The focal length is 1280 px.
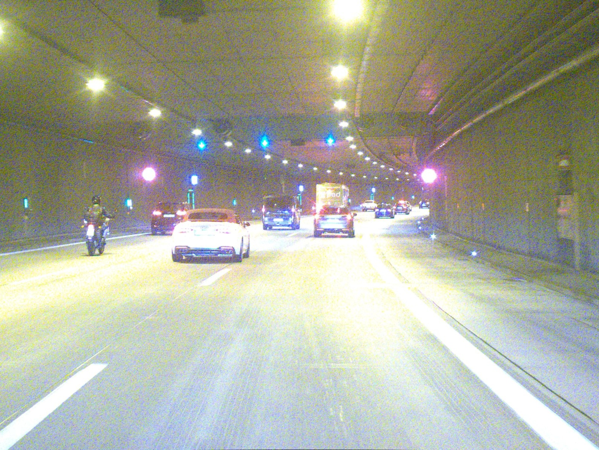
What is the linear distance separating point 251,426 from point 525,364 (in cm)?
436

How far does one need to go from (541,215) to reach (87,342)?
19.5 meters

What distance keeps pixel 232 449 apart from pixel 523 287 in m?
16.6

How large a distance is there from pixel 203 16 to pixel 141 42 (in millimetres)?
5998

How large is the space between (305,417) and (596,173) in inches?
654

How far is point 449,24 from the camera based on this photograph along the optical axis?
26068 millimetres

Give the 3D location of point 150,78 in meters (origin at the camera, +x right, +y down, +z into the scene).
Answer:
(-4.12, -4.03, 35.42)

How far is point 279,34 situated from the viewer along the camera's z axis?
2720 cm

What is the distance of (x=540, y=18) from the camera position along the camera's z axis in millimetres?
24984

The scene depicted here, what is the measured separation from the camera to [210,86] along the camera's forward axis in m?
38.8

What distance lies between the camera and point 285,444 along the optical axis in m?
8.25

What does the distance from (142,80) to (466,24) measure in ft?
41.7

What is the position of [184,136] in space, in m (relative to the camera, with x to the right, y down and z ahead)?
(-6.27, -4.77, 69.66)

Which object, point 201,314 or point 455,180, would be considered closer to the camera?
point 201,314

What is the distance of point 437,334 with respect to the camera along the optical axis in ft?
49.8

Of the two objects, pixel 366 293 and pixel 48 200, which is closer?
pixel 366 293

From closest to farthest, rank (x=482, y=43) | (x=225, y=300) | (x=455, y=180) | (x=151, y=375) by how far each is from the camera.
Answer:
1. (x=151, y=375)
2. (x=225, y=300)
3. (x=482, y=43)
4. (x=455, y=180)

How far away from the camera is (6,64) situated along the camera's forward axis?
3090cm

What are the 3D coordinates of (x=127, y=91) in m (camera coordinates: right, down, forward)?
(-5.29, -4.07, 39.41)

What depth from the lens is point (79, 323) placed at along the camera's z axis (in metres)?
16.3

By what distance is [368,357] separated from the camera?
1299cm

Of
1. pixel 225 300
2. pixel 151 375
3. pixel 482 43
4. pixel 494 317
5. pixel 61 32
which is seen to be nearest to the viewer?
pixel 151 375

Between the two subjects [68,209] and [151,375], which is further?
[68,209]
